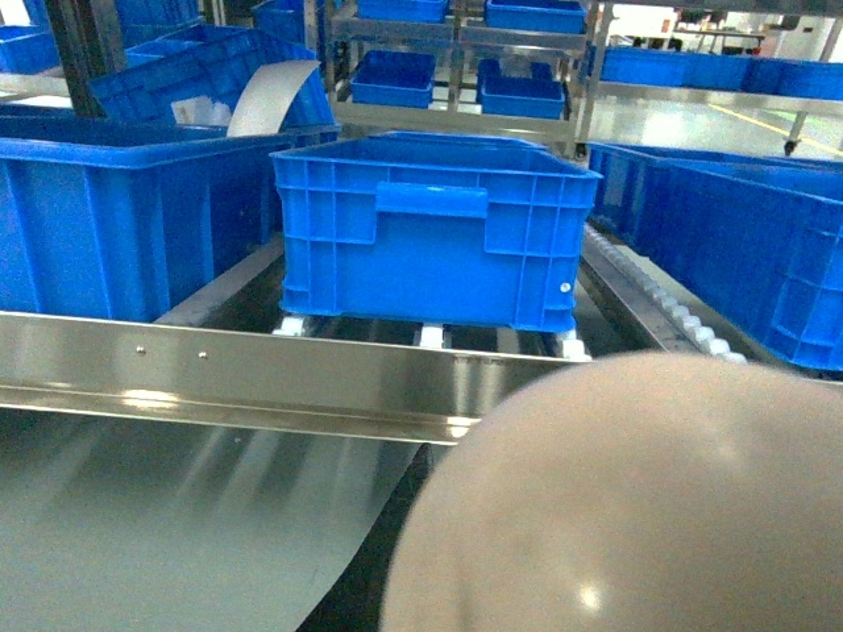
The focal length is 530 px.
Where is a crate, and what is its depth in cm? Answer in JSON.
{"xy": [411, 227], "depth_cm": 51.0}
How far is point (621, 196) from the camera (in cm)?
101.6
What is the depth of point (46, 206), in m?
0.44
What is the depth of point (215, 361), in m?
0.46
